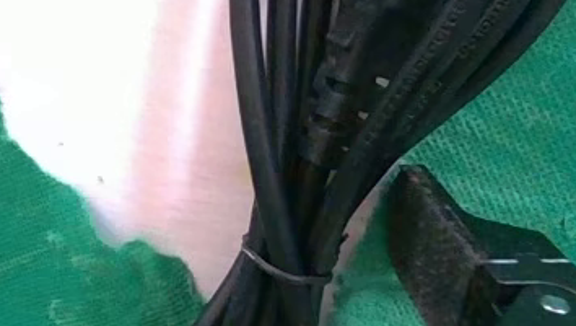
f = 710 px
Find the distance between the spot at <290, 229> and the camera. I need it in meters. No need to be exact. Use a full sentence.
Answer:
Along the camera's viewing axis, the spot at <290, 229> is 0.14 m out.
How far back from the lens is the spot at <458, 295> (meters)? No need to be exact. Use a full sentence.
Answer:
From the lens, the spot at <458, 295> is about 0.14 m away.
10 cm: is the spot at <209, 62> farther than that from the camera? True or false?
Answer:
true
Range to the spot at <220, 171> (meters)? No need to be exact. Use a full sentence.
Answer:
The z-distance from the camera to the spot at <220, 171> is 0.17 m.
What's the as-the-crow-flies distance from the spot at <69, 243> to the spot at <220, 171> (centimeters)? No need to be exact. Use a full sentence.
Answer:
A straight line from the spot at <69, 243> to the spot at <220, 171> would be 5 cm long.
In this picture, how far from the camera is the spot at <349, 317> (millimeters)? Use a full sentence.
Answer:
The camera sees the spot at <349, 317> at a depth of 173 mm.
